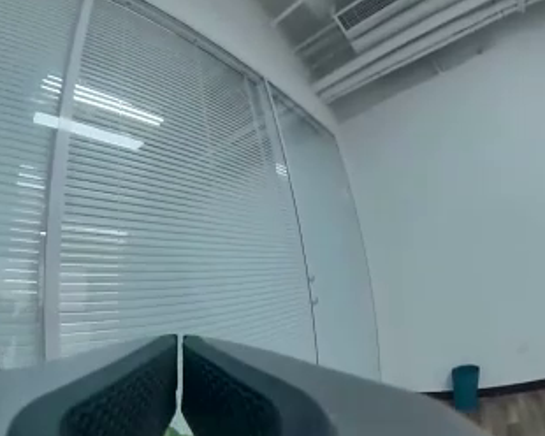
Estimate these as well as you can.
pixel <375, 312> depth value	84.7 inches
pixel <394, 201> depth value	90.5 inches
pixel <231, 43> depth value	53.5 inches
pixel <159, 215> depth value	27.1 inches
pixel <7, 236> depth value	13.9 inches
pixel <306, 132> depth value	73.8 inches
